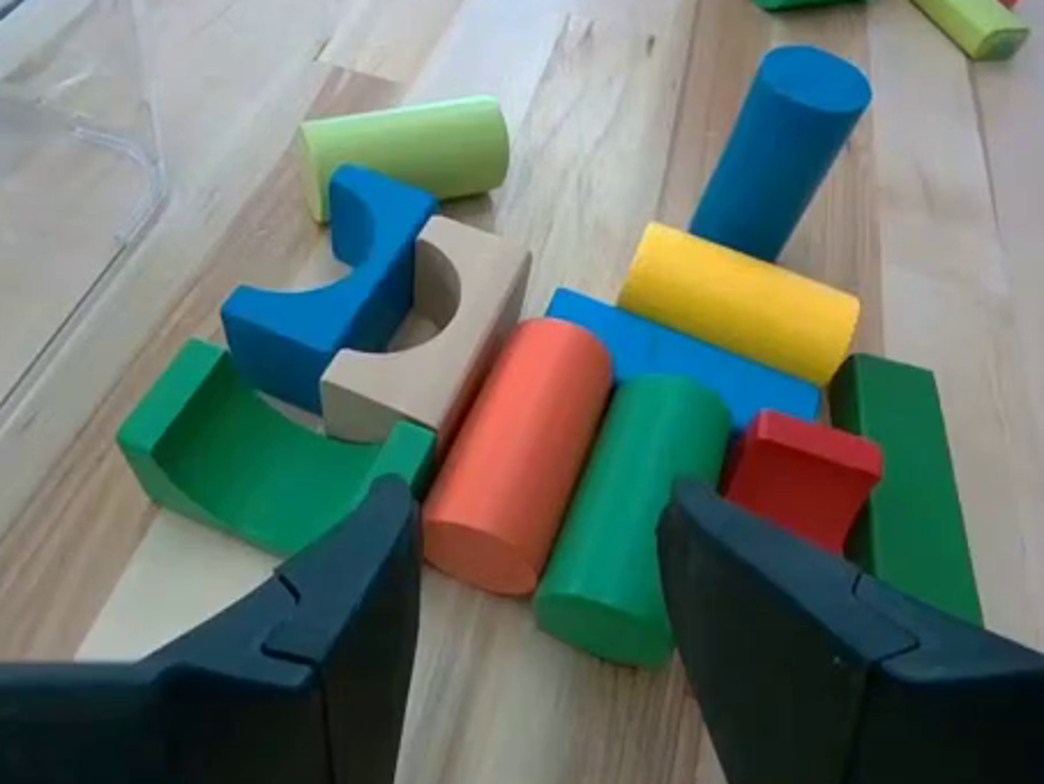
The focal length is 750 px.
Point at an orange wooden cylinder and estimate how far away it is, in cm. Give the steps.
Pixel: (515, 462)
Edge pixels: (466, 582), (567, 324)
Size in the image = √((567 − 466)² + (582 − 324)²) = 277 px
Actual size ≈ 6.2 cm
Depth = focal length × actual size / size in the image = 750 × 6.2 / 277 = 16.8 cm
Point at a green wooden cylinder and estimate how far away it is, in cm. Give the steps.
Pixel: (669, 418)
Edge pixels: (594, 654), (670, 376)
Size in the image = √((670 − 594)² + (654 − 376)²) = 288 px
Actual size ≈ 6.4 cm
Depth = focal length × actual size / size in the image = 750 × 6.4 / 288 = 16.7 cm
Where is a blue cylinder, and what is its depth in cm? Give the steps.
Pixel: (807, 102)
Edge pixels: (733, 130), (826, 172)
Size in the image = √((826 − 733)² + (172 − 130)²) = 102 px
Actual size ≈ 2.7 cm
Depth = focal length × actual size / size in the image = 750 × 2.7 / 102 = 19.9 cm
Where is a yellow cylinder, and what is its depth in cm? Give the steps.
Pixel: (734, 300)
Edge pixels: (632, 261), (849, 345)
Size in the image = √((849 − 632)² + (345 − 261)²) = 233 px
Actual size ≈ 6.1 cm
Depth = focal length × actual size / size in the image = 750 × 6.1 / 233 = 19.6 cm
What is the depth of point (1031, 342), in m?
0.228
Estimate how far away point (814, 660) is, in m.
0.064
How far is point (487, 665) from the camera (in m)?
0.159
